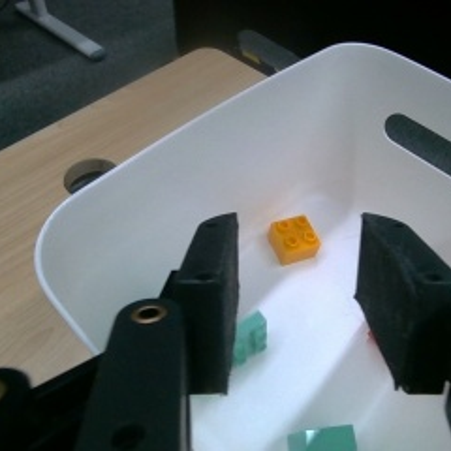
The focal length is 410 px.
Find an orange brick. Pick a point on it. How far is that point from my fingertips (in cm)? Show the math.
Where the fingertips would meet: pixel (294, 253), depth ≈ 11.4 cm
Orange brick: pixel (294, 237), depth ≈ 32.4 cm
Ahead = object depth - fingertip depth = 32.4 - 11.4 = 21.0 cm
Right of the fingertips ≈ 1.8 cm
Down from the fingertips ≈ 0.2 cm
Straight-line distance = √(ahead² + right² + down²) = √(21.0² + 1.8² + 0.2²) = 21.1 cm
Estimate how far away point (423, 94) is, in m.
0.28
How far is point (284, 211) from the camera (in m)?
0.36
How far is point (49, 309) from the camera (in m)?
0.29
